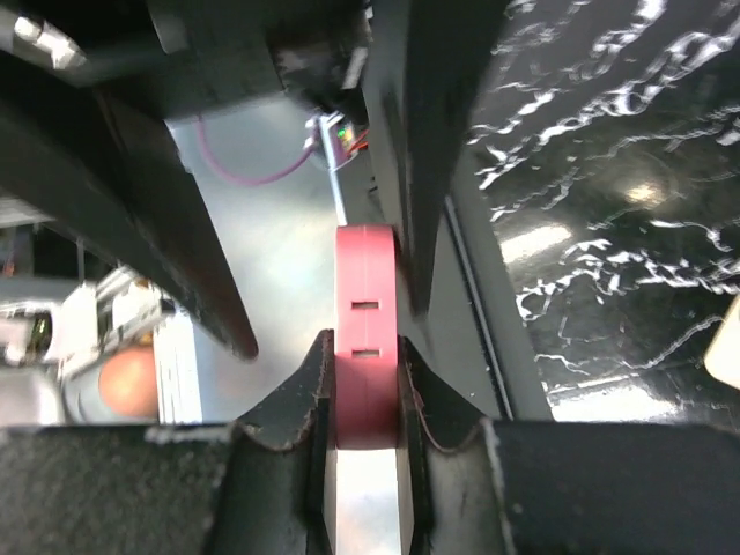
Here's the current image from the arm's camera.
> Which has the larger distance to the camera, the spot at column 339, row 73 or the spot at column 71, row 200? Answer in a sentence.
The spot at column 339, row 73 sits farther back.
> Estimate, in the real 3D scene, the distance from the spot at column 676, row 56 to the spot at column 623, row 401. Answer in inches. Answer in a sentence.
They're about 10.4in apart.
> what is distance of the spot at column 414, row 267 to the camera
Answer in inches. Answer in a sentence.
The camera is 5.1in from the spot at column 414, row 267.
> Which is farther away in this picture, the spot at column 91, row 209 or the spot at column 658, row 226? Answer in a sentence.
The spot at column 658, row 226 is further away.
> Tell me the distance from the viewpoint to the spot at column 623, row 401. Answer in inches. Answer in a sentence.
Its depth is about 13.4in.
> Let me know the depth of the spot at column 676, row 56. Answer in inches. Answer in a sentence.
It's roughly 13.3in from the lens.
